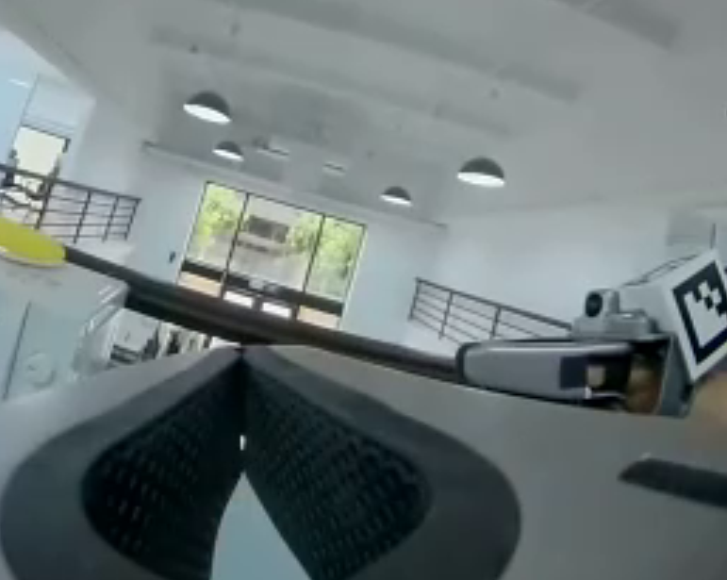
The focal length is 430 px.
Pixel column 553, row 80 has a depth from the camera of 452 centimetres.
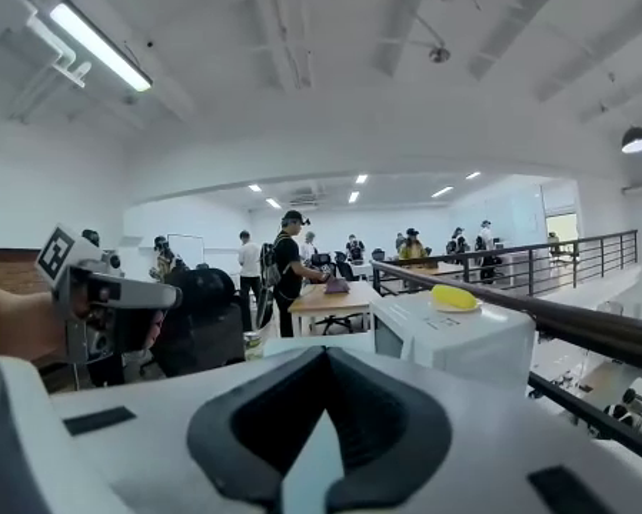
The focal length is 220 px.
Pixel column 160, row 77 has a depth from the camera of 158 centimetres.
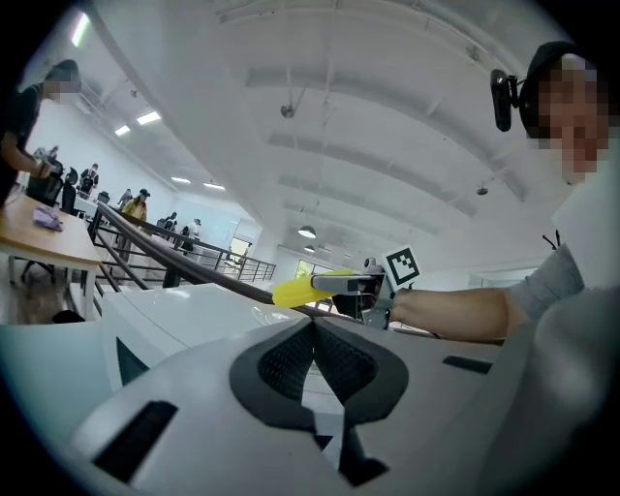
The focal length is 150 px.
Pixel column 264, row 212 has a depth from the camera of 457 centimetres.
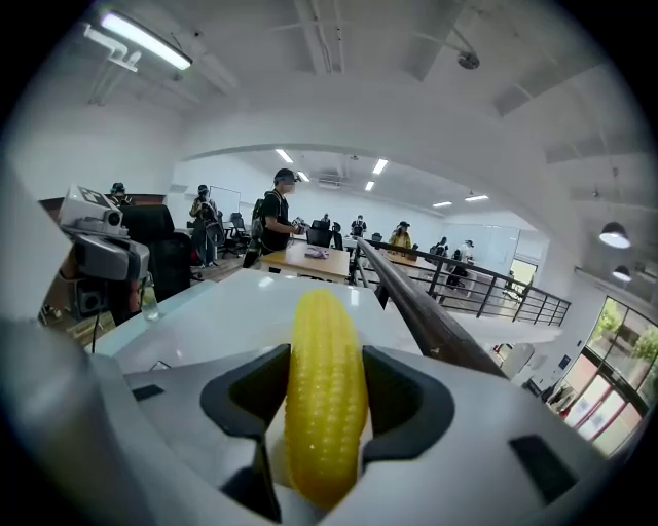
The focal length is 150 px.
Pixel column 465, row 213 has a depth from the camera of 434 centimetres.
